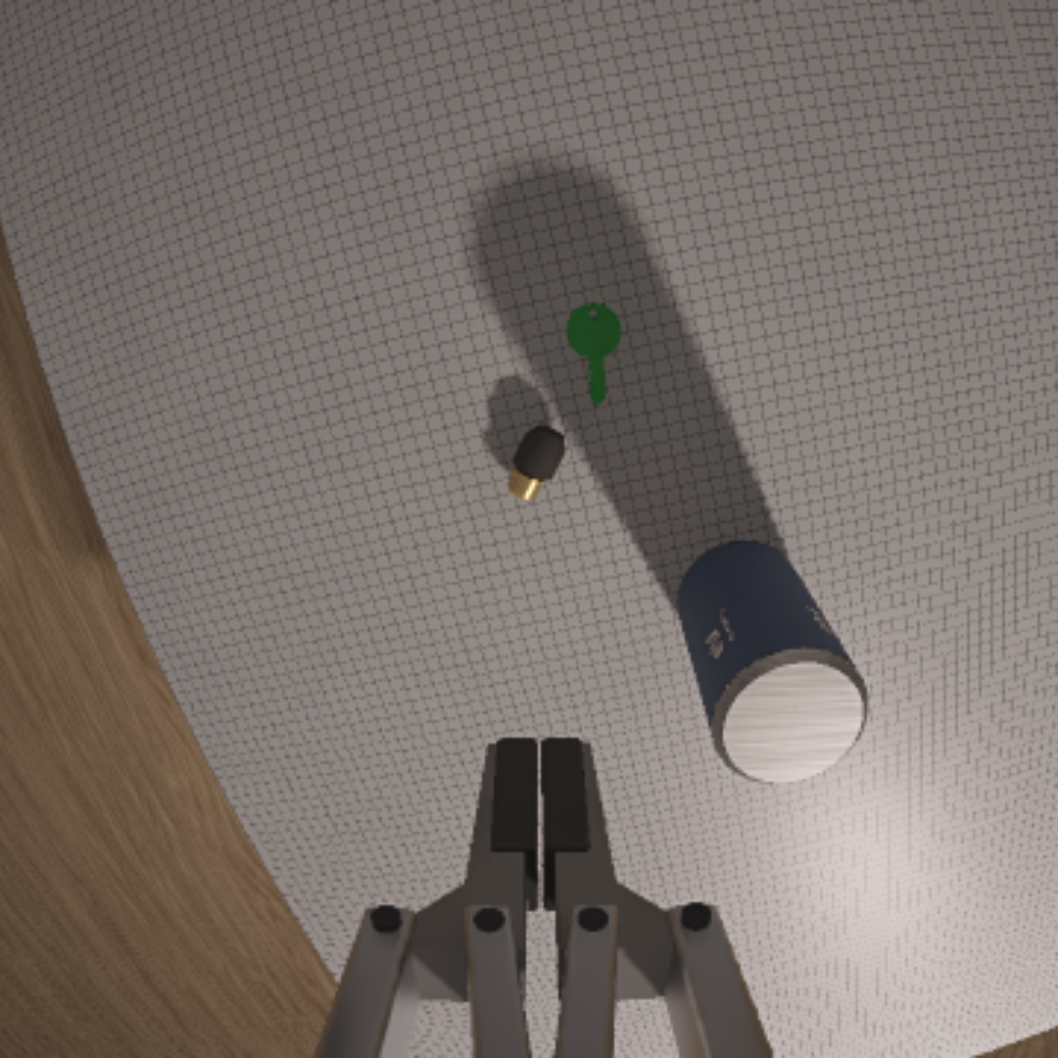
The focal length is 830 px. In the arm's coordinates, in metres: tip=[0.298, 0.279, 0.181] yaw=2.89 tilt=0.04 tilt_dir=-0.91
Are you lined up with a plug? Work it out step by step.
Plug: at (536, 462)
Where the gripper would land: (552, 448)
Offset right in the picture ≈ -0.007 m
Offset up in the picture ≈ -0.007 m
Picture right, in the arm's axes = (cos(yaw), sin(yaw)) = (cos(2.89), sin(2.89)) = (-0.969, 0.249)
Picture up, in the arm's axes = (-sin(yaw), cos(yaw)) = (-0.249, -0.969)
Move = offset right * picture right + offset up * picture up = -0.007 * (-0.969, 0.249) + (-0.007) * (-0.249, -0.969) = (0.009, 0.005) m
Goal = tip + move = (0.298, 0.279) + (0.009, 0.005) = (0.307, 0.284) m
Length of the move = sqrt(0.009^2 + 0.005^2) = 0.010 m
Lined up (within 0.02 m)? 0.010 < 0.02, so yes
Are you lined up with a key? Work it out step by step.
Key: at (595, 342)
Where the gripper would land: (552, 448)
Offset right in the picture ≈ 0.020 m
Offset up in the picture ≈ 0.046 m
Picture right, in the arm's axes = (cos(yaw), sin(yaw)) = (cos(2.89), sin(2.89)) = (-0.969, 0.249)
Picture up, in the arm's axes = (-sin(yaw), cos(yaw)) = (-0.249, -0.969)
Move = offset right * picture right + offset up * picture up = 0.020 * (-0.969, 0.249) + 0.046 * (-0.249, -0.969) = (-0.031, -0.040) m
Goal = tip + move = (0.298, 0.279) + (-0.031, -0.040) = (0.267, 0.239) m
Length of the move = sqrt((-0.031)^2 + (-0.040)^2) = 0.051 m
Lined up (within 0.02 m)? 0.051 >= 0.02, so no
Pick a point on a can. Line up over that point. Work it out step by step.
Can: at (768, 665)
Where the gripper would land: (552, 448)
Offset right in the picture ≈ 0.084 m
Offset up in the picture ≈ -0.057 m
Picture right, in the arm's axes = (cos(yaw), sin(yaw)) = (cos(2.89), sin(2.89)) = (-0.969, 0.249)
Picture up, in the arm's axes = (-sin(yaw), cos(yaw)) = (-0.249, -0.969)
Move = offset right * picture right + offset up * picture up = 0.084 * (-0.969, 0.249) + (-0.057) * (-0.249, -0.969) = (-0.067, 0.076) m
Goal = tip + move = (0.298, 0.279) + (-0.067, 0.076) = (0.231, 0.355) m
Length of the move = sqrt((-0.067)^2 + 0.076^2) = 0.101 m
Lined up to begin with (within 0.02 m)? 0.101 >= 0.02, so no
